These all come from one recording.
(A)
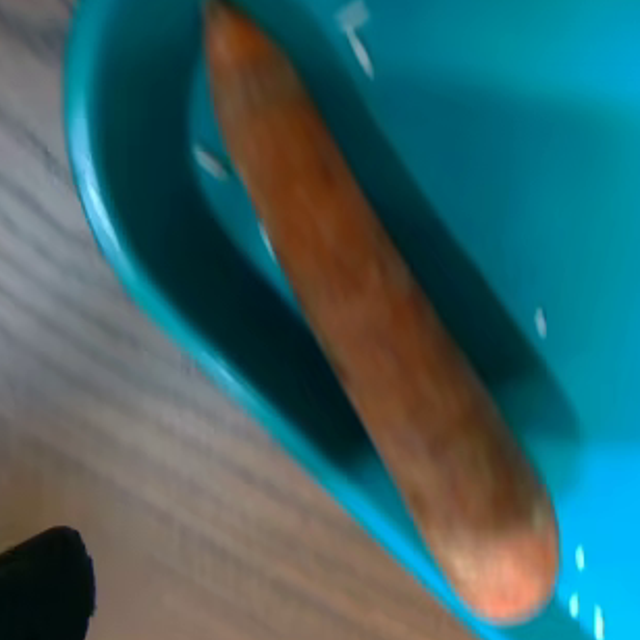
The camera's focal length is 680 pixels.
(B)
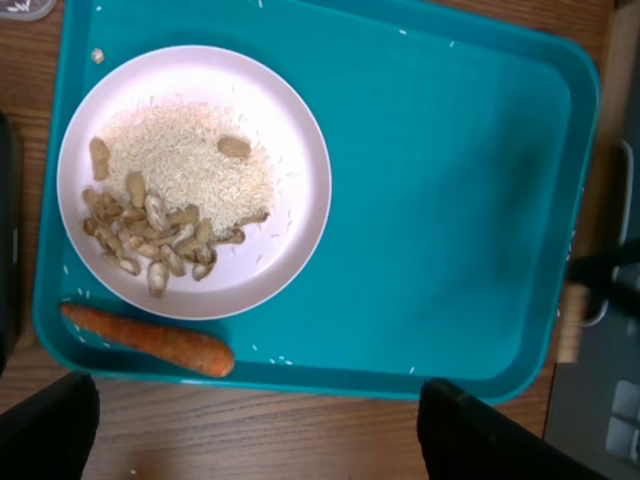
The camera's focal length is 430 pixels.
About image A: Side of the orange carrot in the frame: right.
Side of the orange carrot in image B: left.
